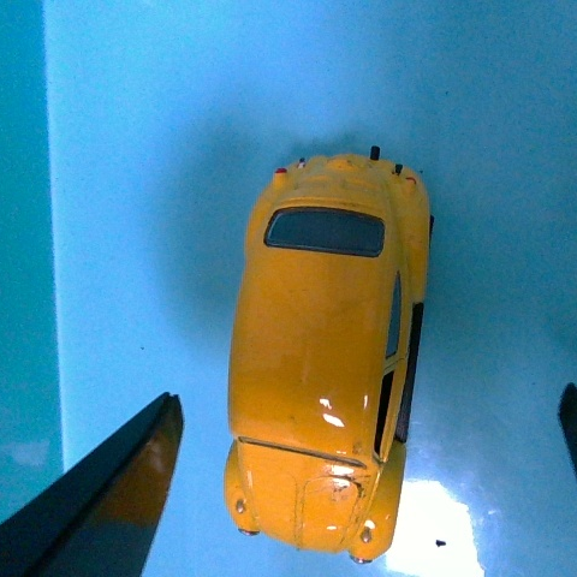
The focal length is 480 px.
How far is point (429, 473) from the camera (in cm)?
13.5
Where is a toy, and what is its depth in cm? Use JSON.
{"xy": [326, 362], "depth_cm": 9.3}
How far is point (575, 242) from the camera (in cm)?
12.2
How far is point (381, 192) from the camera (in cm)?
10.7
